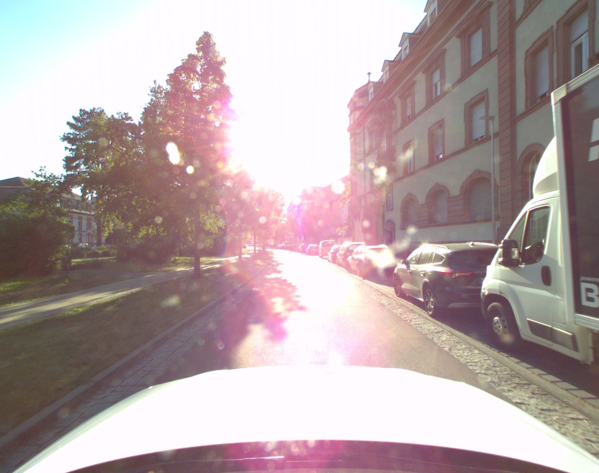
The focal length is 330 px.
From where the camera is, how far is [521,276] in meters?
4.16

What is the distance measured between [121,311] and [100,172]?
27555mm

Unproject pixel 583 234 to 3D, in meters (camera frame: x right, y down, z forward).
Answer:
(2.63, -0.01, 3.01)

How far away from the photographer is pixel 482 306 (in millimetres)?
5143

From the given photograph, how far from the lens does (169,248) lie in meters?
21.9

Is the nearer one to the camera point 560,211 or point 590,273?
point 590,273

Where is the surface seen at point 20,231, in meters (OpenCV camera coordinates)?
(-10.35, -0.17, 12.29)

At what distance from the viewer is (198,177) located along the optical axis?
12.4 meters

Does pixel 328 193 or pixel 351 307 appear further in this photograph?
pixel 328 193

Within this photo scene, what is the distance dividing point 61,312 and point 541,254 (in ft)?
27.1

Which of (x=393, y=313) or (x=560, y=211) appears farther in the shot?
(x=393, y=313)

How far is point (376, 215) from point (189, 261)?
17.6m

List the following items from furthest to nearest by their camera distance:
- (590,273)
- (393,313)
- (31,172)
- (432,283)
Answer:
(31,172) > (393,313) > (432,283) > (590,273)

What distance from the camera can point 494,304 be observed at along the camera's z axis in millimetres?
4839

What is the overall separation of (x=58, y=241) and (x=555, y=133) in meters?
15.0

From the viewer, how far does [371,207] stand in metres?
33.0

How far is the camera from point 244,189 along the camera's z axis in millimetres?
22364

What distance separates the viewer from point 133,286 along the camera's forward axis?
10518 millimetres

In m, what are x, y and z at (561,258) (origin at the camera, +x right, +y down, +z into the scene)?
(2.64, 0.22, 3.28)

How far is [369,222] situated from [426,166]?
11836 mm

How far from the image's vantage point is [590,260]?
2.95m

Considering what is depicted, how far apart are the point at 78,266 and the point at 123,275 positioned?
4.06 meters

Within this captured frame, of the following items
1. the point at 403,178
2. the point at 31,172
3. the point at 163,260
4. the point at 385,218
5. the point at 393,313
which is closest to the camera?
the point at 393,313
